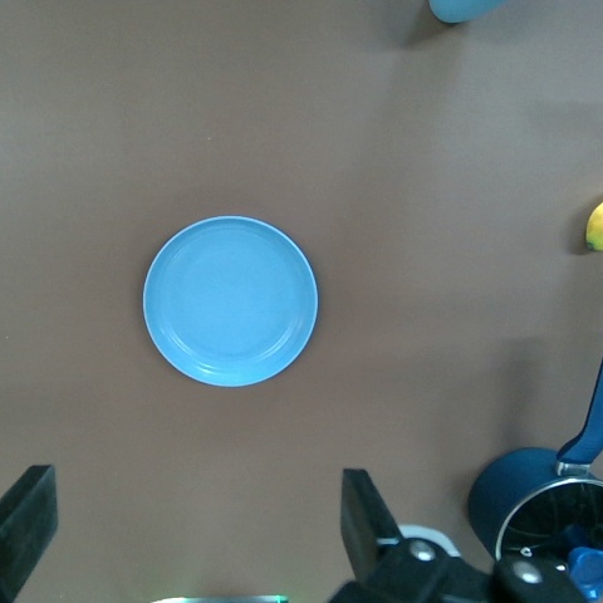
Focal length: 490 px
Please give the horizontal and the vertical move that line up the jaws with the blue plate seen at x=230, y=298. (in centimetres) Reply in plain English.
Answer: Slide 0.9 cm to the right and 1.8 cm up.
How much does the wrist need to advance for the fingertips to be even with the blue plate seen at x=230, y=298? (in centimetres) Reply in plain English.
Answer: Still 41.8 cm.
